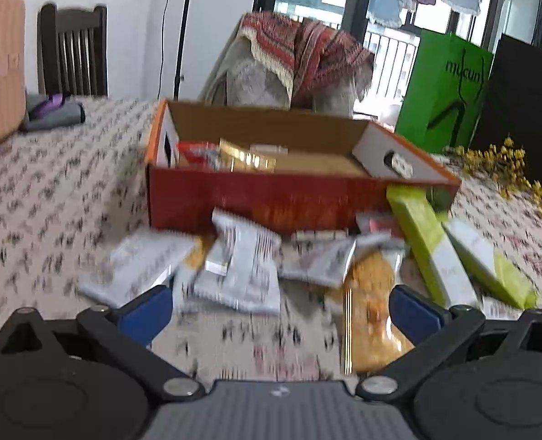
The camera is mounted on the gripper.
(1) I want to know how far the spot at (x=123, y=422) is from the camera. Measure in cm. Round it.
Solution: The z-distance from the camera to the spot at (x=123, y=422) is 5 cm.
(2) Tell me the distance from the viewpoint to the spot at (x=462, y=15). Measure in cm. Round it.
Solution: The depth of the spot at (x=462, y=15) is 309 cm.
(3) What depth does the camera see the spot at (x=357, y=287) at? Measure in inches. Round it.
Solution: The distance between the lens and the spot at (x=357, y=287) is 10 in.
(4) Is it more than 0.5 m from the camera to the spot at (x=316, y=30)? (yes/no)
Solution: Yes.
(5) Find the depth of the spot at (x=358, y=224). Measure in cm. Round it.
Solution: In camera coordinates, the spot at (x=358, y=224) has a depth of 33 cm.
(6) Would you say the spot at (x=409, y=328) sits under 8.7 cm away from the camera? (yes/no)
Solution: No.
